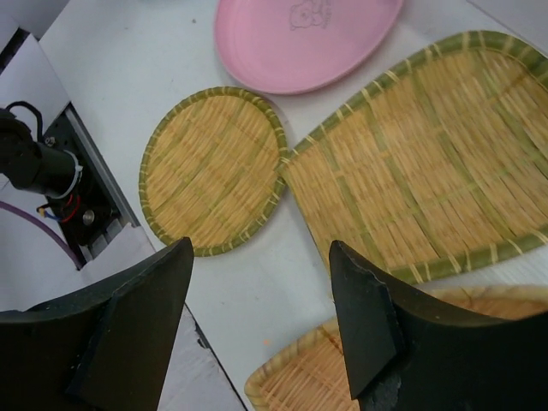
Say how much deeper pixel column 42, row 246 sits than pixel column 360, row 265. [millimetres] -> 357 mm
Say how much deeper pixel column 308, row 50 sits than pixel column 456, row 292. [millimetres] -> 129 mm
Say how much deeper pixel column 122, row 106 sits than pixel column 240, row 193. [millimetres] -> 108 mm
What depth would a depth sensor at the camera report for pixel column 2, row 203 in millimetres? -> 502 mm
Kindly provide the distance between pixel column 360, row 265 and pixel column 42, row 246. [millimetres] -> 506 mm
Can you measure pixel column 240, row 193 to pixel column 308, row 50 in millimetres? -> 164 mm
